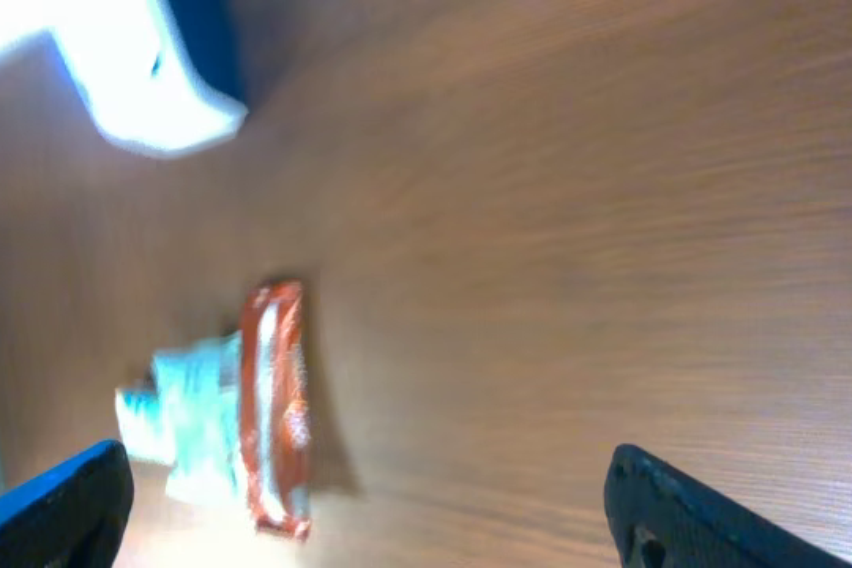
The width of the red snack packet is 0.049 metres.
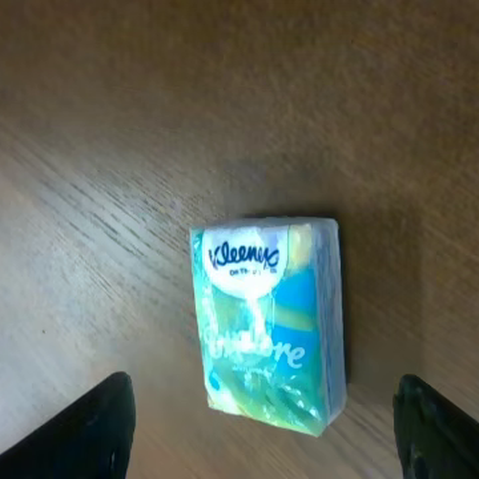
The width of the small teal pack is 0.053 metres.
